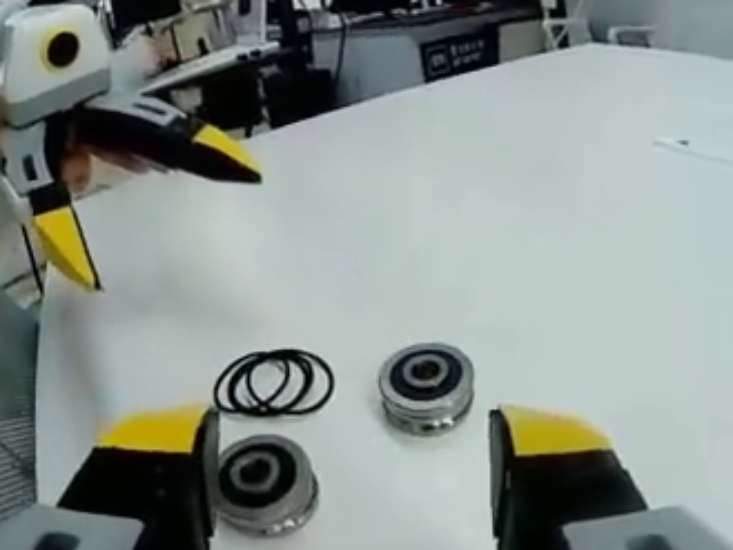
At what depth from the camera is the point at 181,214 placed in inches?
17.66

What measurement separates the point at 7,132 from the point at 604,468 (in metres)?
0.319

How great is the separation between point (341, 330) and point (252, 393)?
0.212 ft

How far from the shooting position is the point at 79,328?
29.8cm

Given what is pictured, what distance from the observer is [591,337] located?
226 millimetres

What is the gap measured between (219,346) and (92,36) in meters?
0.207

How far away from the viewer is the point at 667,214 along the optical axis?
0.304m

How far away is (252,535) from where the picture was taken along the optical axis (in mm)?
165

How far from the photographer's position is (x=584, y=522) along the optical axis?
61mm

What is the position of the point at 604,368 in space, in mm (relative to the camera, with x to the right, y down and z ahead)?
(115, 49, 207)

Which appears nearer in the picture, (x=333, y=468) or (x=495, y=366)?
(x=333, y=468)

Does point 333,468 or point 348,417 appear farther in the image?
point 348,417

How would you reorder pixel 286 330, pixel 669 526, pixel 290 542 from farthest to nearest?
1. pixel 286 330
2. pixel 290 542
3. pixel 669 526

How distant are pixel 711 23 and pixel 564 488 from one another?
1.243 meters

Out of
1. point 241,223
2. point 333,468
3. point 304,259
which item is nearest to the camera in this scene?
point 333,468

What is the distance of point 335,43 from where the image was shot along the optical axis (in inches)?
90.04

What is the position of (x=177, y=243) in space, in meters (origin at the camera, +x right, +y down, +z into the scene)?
(-0.167, -0.024, 0.395)

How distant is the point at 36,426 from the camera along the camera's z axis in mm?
218

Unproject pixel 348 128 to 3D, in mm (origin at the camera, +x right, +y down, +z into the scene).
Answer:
(-23, -198, 616)

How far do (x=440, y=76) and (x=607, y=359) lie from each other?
204.9 cm

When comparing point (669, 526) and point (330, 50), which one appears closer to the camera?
point (669, 526)

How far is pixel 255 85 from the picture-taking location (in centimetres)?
295.8

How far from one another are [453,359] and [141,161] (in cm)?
22.6
